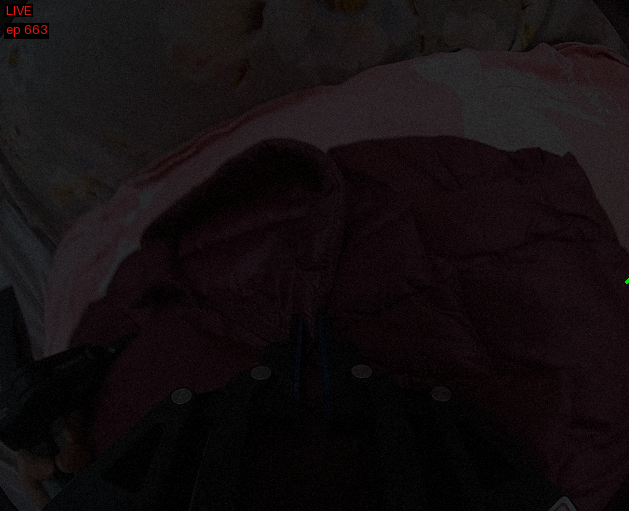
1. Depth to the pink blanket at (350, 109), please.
~253 millimetres
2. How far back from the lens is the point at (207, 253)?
~209 millimetres
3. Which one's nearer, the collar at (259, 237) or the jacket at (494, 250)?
The jacket
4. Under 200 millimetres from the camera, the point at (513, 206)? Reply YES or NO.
YES
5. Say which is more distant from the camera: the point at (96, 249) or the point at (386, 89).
The point at (96, 249)
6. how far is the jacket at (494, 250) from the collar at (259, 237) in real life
~153 millimetres
